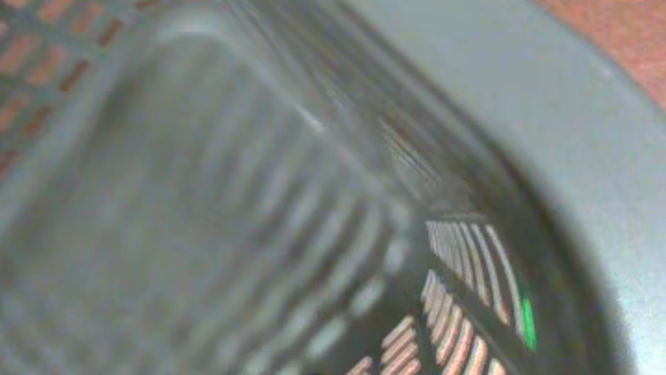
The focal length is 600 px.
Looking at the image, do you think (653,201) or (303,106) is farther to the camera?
(303,106)

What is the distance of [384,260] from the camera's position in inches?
13.41

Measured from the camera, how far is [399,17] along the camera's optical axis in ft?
0.292

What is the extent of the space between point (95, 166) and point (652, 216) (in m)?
0.347

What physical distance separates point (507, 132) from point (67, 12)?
307 millimetres

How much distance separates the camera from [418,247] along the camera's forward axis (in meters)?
0.336

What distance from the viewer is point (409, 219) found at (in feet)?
1.108

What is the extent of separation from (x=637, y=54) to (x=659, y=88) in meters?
0.021

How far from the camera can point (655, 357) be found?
8.0 cm

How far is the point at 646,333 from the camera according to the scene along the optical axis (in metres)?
0.081

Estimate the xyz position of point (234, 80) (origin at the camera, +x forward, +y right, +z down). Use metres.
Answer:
(0.355, -0.059, -0.063)

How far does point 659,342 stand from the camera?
8.0cm

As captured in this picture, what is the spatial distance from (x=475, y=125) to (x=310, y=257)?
0.267 meters

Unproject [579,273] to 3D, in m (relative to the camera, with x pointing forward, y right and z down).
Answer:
(0.085, 0.033, 0.012)

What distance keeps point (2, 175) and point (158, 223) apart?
4.31 inches

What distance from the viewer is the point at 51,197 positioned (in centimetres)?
37.7

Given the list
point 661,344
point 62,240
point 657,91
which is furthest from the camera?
point 62,240

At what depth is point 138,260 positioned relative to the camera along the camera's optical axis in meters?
0.365

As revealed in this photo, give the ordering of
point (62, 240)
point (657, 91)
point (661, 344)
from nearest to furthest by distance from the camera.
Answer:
point (661, 344)
point (657, 91)
point (62, 240)

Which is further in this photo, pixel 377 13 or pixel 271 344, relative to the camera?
pixel 271 344

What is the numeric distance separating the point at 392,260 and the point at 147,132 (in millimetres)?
167

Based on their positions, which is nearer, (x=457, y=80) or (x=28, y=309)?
(x=457, y=80)

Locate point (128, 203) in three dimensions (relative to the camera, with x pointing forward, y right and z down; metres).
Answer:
(0.366, -0.127, 0.010)
